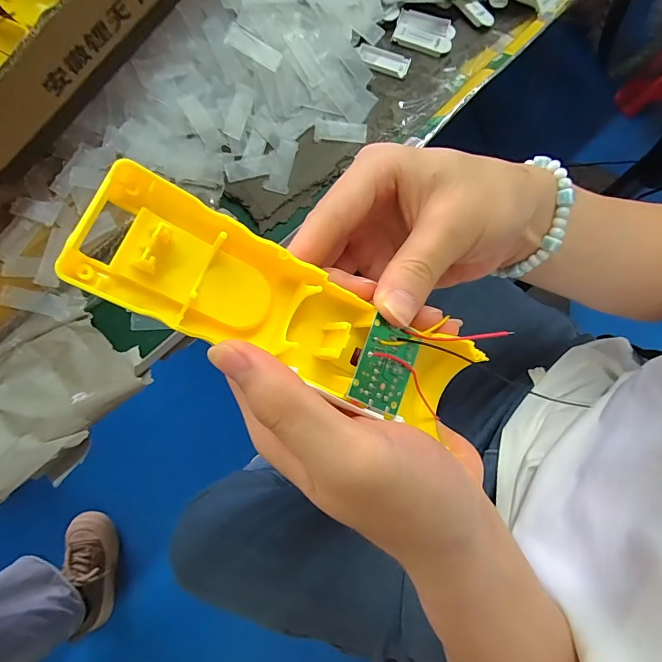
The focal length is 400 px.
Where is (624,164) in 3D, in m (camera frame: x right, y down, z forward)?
(0.734, -0.415, 0.994)

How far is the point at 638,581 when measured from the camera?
0.230 metres

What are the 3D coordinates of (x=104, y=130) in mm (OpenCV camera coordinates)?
(-190, -169, 334)

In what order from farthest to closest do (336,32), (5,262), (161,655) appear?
1. (161,655)
2. (336,32)
3. (5,262)

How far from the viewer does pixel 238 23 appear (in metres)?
0.337

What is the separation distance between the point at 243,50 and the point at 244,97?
0.035 meters

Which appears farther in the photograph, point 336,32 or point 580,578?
point 336,32

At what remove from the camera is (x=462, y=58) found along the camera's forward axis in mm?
394

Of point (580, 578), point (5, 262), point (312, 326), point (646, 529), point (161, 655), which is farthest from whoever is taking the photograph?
point (161, 655)

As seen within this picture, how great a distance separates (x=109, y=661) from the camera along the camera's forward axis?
0.889 m

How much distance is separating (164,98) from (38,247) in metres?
0.162

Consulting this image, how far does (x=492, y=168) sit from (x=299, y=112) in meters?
0.242

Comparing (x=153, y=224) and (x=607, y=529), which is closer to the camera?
(x=153, y=224)

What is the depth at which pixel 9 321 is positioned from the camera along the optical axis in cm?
31.6

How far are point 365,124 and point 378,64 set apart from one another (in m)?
0.071

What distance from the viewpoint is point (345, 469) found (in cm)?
11.9

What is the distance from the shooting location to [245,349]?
0.127m

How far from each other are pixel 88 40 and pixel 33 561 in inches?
40.15

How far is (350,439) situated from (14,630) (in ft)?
2.919

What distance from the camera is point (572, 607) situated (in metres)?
0.243

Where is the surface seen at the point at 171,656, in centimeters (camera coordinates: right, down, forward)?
(-37.0, 75.6, 92.2)

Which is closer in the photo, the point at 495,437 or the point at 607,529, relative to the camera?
the point at 607,529

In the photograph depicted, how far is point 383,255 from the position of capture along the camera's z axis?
210 mm
